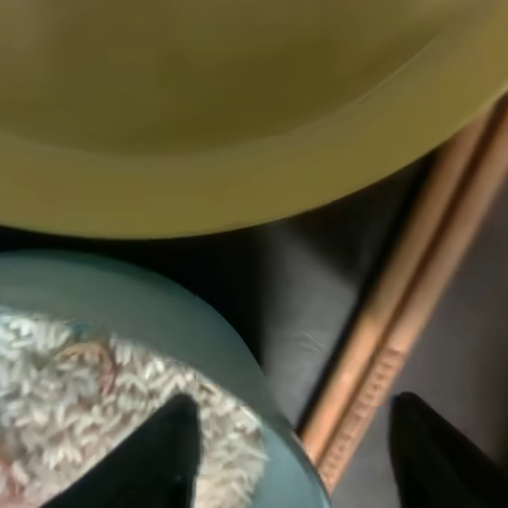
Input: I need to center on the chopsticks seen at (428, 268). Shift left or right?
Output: right
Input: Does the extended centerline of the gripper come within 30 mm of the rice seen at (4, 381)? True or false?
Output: false
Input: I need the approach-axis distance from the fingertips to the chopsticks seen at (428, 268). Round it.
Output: 3 cm
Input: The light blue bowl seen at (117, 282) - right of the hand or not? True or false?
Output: false
